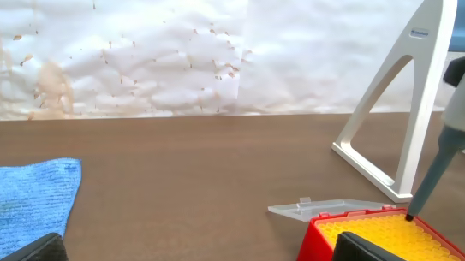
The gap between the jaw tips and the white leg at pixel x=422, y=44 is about 0.43 m.
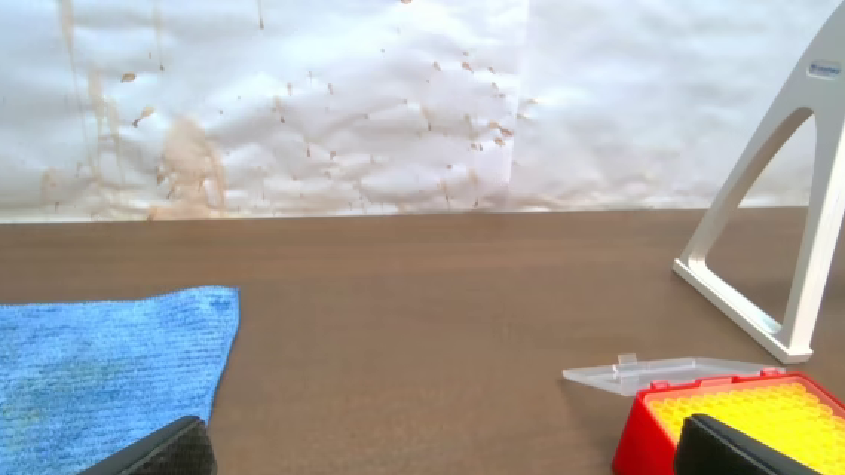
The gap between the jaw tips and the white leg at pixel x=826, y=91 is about 0.43 m.
